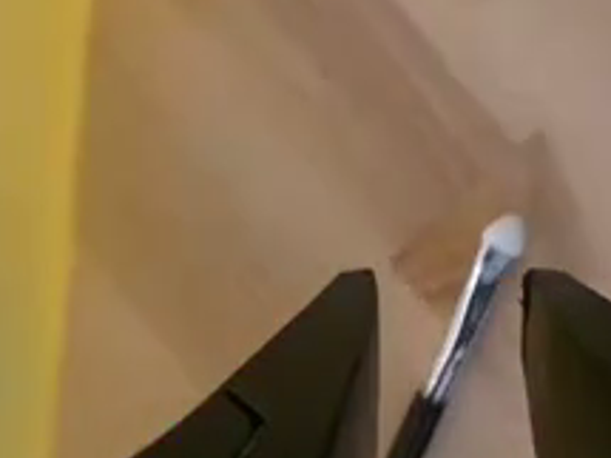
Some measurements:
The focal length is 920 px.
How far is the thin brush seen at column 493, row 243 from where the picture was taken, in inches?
Close to 7 in.
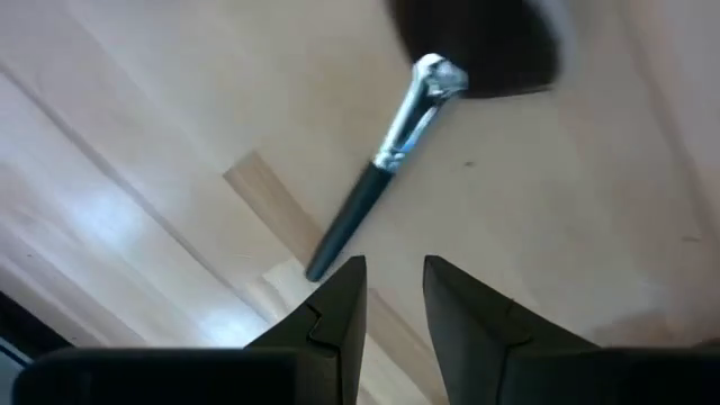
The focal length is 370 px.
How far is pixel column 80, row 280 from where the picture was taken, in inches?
Close to 9 in.
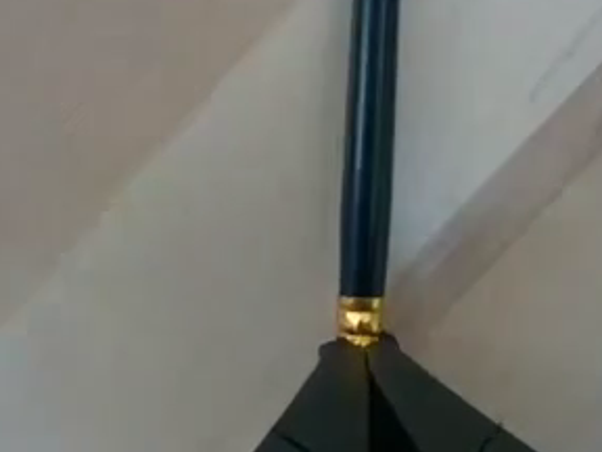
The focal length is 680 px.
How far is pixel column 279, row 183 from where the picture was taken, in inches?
Close to 5 in.
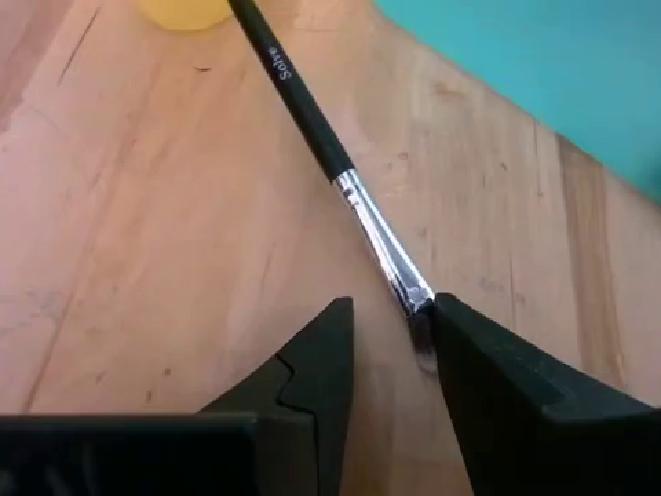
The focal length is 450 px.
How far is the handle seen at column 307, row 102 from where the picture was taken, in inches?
Close to 5 in.
